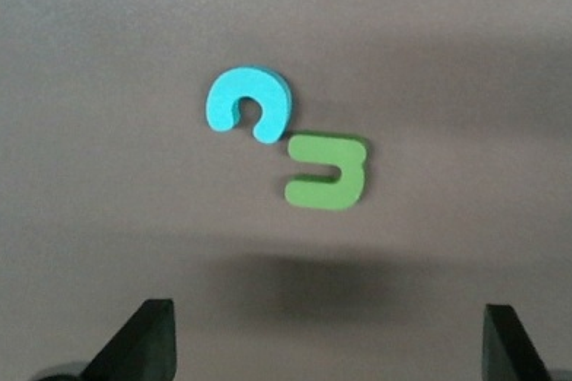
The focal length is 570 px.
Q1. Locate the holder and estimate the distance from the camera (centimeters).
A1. Not found

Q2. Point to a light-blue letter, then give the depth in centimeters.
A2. (x=273, y=99), 17.1cm

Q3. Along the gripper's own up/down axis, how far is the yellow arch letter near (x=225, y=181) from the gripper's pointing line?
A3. Not found

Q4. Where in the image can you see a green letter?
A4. (x=352, y=174)

